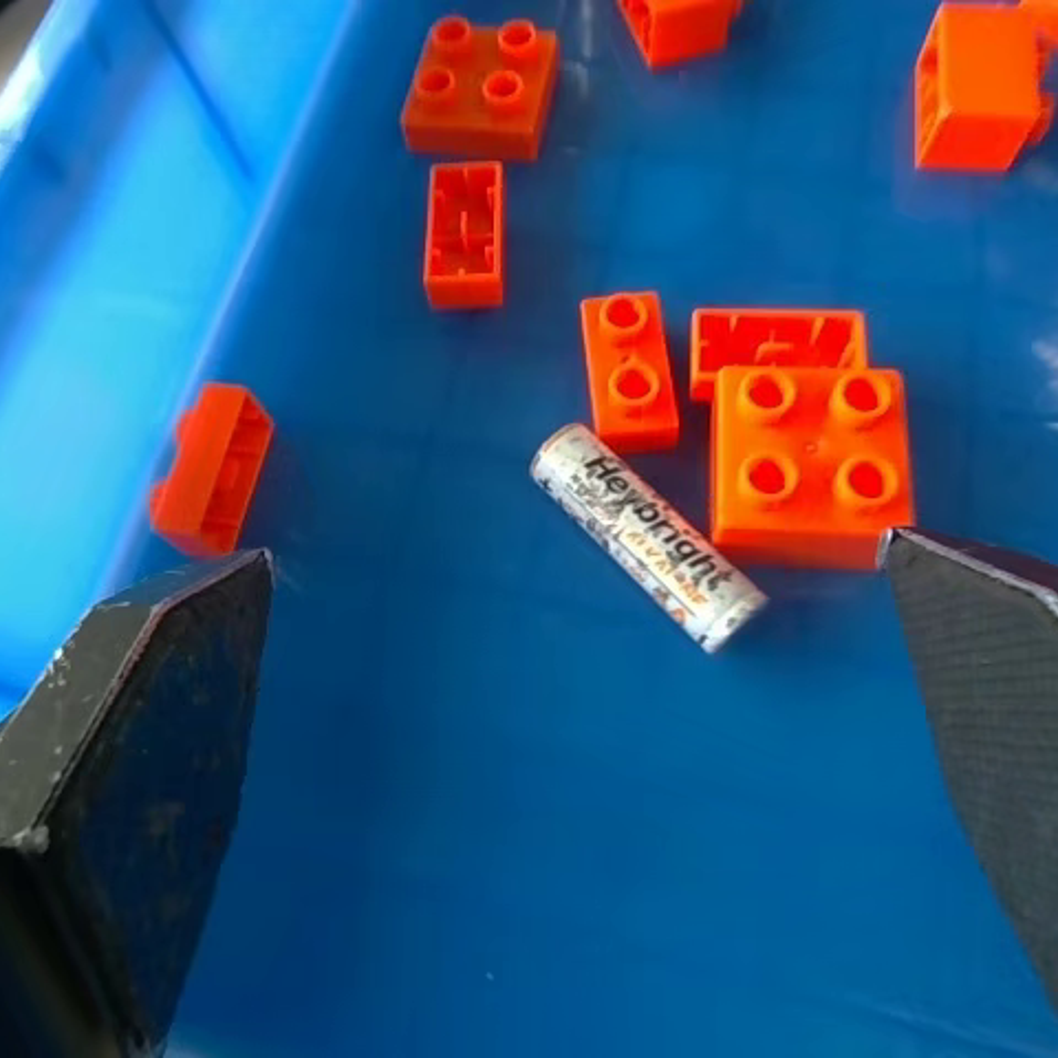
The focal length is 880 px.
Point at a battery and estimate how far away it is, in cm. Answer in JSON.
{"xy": [651, 538], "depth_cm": 14.6}
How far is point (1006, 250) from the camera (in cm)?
17.1
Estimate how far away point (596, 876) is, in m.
0.138
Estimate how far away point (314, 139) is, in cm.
20.2
